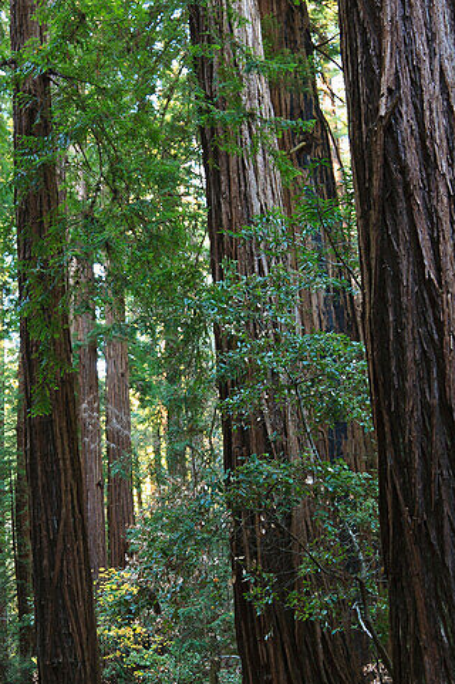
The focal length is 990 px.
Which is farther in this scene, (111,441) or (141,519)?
(111,441)

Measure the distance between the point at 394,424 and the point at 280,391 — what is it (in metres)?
4.05

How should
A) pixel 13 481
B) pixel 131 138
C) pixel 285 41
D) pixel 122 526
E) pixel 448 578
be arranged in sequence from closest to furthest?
1. pixel 448 578
2. pixel 131 138
3. pixel 285 41
4. pixel 122 526
5. pixel 13 481

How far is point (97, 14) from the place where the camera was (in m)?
8.96

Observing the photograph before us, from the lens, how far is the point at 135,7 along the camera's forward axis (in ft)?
30.8

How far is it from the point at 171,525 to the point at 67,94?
512 cm

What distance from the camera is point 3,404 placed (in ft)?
136

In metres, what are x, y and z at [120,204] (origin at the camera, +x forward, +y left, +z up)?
(10.20, 1.12, 1.43)

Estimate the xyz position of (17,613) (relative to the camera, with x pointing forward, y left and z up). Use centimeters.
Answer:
(3524, 759, -984)

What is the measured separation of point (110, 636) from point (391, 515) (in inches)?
740

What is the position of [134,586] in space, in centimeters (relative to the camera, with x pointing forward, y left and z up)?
(2305, 219, -573)

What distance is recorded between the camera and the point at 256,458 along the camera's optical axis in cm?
1079

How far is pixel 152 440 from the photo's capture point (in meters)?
41.2

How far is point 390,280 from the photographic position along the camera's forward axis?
18.8 ft

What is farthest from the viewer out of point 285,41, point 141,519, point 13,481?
point 13,481

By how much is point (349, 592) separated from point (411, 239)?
18.7 ft

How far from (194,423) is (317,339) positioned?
5.28 metres

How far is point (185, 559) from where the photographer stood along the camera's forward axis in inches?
483

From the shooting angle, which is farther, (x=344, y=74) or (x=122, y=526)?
(x=122, y=526)

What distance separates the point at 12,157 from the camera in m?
10.2

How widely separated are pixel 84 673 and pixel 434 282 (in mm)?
6443

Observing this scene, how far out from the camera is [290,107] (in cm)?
1527

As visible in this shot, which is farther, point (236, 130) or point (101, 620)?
point (101, 620)
